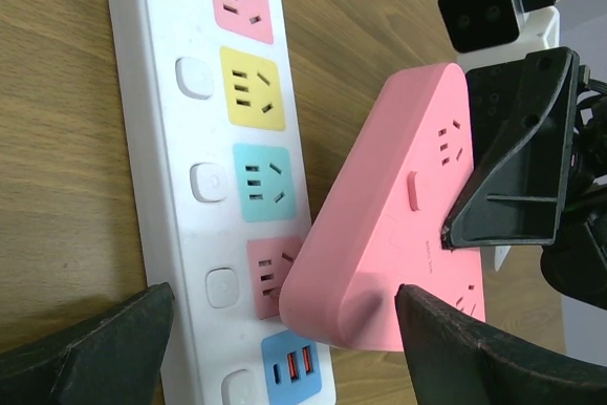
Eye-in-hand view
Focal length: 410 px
- If a printer prints this photo starting from its bottom edge, which of the pink socket block seen at (240, 9) or the pink adapter seen at (373, 241) gets printed first?
- The pink adapter.
- Cutting the photo along a vertical line between the pink adapter seen at (373, 241) and the power strip seen at (215, 151), which half, left or right, would the pink adapter seen at (373, 241) end up in?
- Right.
- Suppose the camera were aimed squarely at the pink socket block seen at (240, 9). Which way, left or right, should it pan to center the pink adapter seen at (373, 241)?
- Right.
